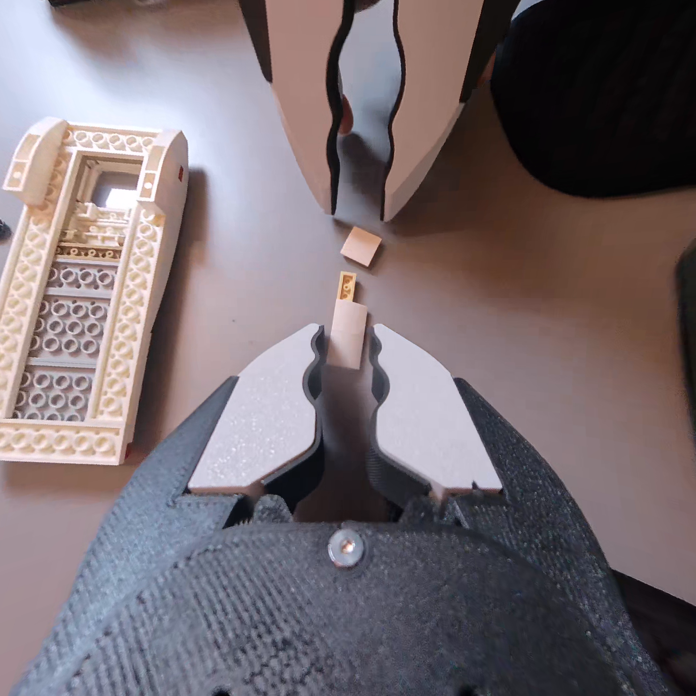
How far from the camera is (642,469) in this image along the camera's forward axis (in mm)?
142

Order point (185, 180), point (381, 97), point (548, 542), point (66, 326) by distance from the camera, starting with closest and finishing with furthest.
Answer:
1. point (548, 542)
2. point (66, 326)
3. point (185, 180)
4. point (381, 97)

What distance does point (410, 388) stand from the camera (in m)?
0.090

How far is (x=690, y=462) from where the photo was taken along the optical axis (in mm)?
144

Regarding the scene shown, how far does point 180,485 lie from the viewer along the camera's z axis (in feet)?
0.207

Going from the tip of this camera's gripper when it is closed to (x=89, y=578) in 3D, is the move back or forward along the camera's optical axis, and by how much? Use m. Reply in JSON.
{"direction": "back", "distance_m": 0.095}

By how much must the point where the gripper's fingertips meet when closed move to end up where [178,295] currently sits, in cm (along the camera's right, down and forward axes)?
(-8.5, -1.7, 0.3)

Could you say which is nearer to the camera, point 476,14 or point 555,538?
point 555,538

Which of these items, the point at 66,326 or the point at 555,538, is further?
the point at 66,326

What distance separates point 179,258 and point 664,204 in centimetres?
27.5

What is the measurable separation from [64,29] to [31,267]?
160mm

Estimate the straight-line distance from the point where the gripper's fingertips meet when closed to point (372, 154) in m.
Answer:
0.106

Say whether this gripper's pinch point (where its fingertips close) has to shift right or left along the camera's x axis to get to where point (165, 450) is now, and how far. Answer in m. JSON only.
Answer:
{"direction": "left", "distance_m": 0.043}

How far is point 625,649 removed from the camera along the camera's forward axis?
4.3 cm

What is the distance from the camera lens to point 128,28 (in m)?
0.176

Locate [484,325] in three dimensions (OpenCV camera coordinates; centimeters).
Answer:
(7.2, -1.2, 15.3)

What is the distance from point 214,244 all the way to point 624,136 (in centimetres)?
22.4

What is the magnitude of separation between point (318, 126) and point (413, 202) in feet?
0.220

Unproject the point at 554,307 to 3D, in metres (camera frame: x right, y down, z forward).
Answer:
(0.110, -0.021, 0.156)

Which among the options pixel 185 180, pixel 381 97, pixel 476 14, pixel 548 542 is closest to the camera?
pixel 548 542

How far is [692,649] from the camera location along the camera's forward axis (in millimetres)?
111

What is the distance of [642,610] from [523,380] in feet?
0.316

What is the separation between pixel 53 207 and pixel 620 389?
0.292 meters

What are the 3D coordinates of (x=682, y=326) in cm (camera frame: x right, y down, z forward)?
(18.0, -1.2, 15.7)

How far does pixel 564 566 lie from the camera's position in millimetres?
51

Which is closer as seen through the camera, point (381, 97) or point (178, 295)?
point (178, 295)

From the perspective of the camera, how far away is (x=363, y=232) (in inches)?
6.07
